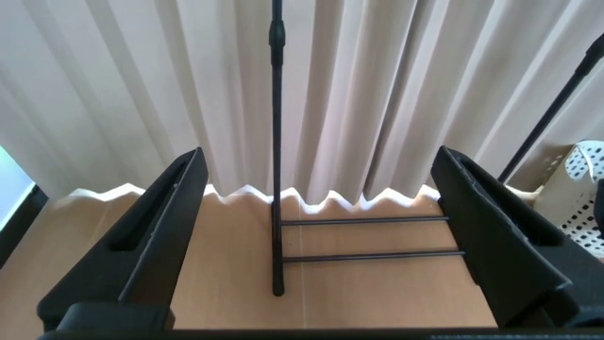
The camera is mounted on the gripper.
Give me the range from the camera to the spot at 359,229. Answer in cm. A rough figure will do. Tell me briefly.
The spot at 359,229 lies at roughly 129 centimetres from the camera.
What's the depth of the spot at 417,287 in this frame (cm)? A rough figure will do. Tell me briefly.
The z-distance from the camera to the spot at 417,287 is 112 centimetres.
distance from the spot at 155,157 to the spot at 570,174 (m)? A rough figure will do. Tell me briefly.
A string stretched from the spot at 155,157 to the spot at 570,174 would measure 1.59 metres.
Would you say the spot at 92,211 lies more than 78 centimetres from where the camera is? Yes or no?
Yes.
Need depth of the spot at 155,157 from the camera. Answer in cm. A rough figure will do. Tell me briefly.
Along the camera's viewing axis, the spot at 155,157 is 123 centimetres out.
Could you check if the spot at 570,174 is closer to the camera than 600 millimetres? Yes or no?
No.
